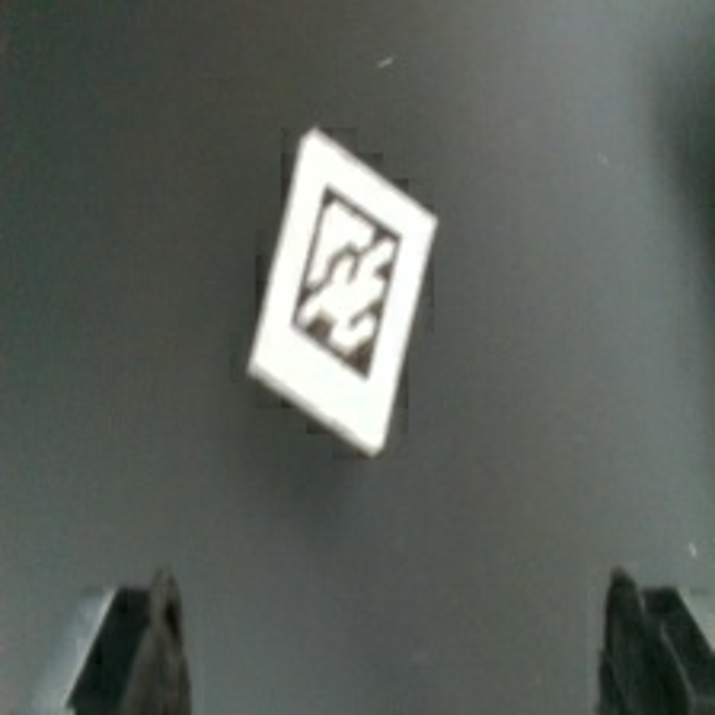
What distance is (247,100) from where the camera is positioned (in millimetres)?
142

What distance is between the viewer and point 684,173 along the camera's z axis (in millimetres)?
138

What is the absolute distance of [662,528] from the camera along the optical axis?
13.6 centimetres

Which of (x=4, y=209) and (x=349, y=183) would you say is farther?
(x=4, y=209)

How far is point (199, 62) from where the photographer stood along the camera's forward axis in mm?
143

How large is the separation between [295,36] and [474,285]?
0.064 m

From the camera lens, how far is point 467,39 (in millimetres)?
141

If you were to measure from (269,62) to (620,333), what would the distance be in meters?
0.106

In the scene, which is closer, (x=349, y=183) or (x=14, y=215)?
(x=349, y=183)

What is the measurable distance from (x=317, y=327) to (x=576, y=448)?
75 mm

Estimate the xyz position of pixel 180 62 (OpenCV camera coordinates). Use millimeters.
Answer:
(-51, -46, 143)

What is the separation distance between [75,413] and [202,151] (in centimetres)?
5.5

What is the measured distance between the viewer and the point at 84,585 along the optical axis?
0.141 metres

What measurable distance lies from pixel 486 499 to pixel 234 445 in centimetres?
7.0

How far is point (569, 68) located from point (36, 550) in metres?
0.166

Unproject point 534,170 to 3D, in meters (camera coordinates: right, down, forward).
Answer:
(0.047, -0.028, 0.139)

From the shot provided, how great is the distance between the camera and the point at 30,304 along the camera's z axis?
0.143 meters

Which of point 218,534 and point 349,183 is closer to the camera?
point 349,183

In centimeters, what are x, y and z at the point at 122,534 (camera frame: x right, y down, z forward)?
(-6.7, 2.9, 14.1)

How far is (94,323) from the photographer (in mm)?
142

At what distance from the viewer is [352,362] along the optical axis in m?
0.111
